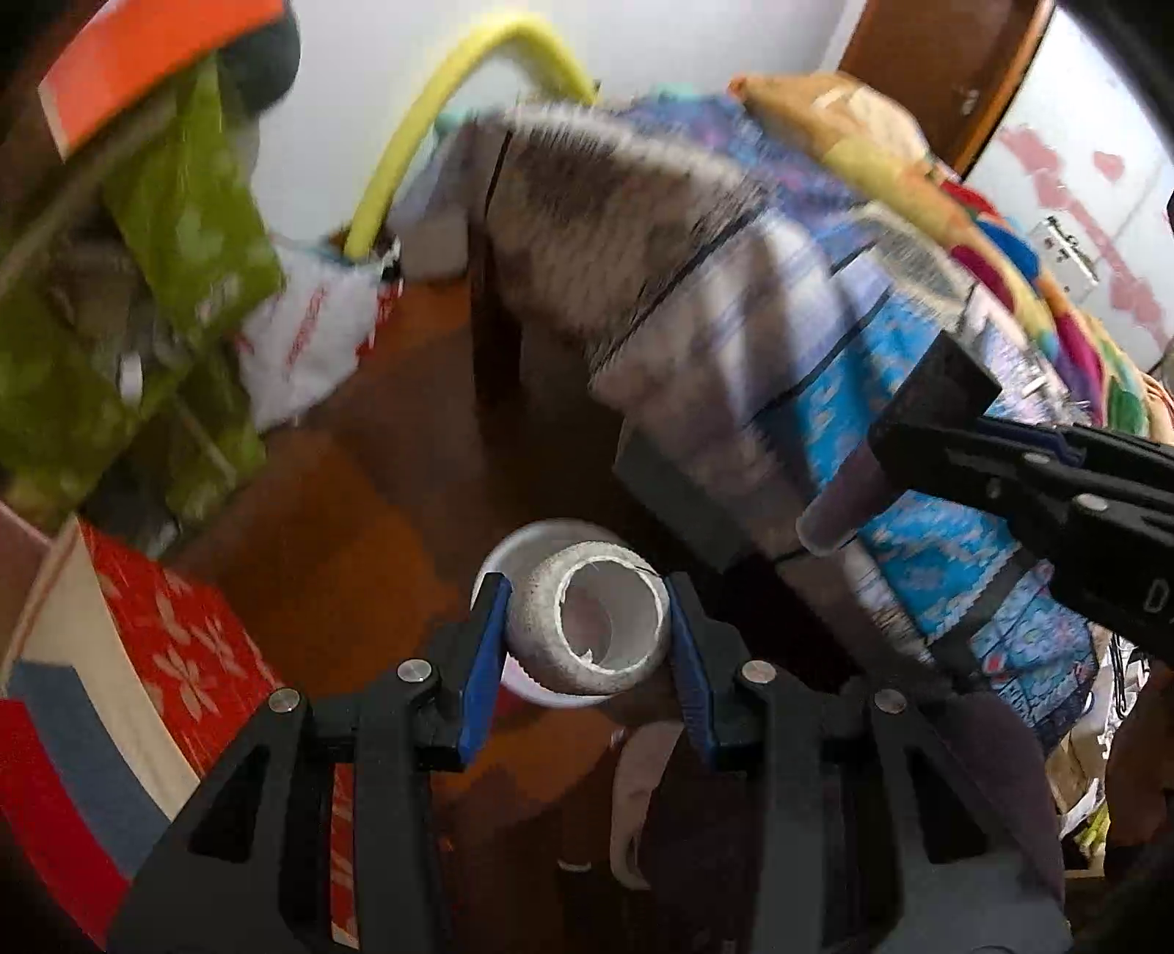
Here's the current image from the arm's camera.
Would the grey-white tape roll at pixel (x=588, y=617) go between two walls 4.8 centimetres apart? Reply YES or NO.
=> YES
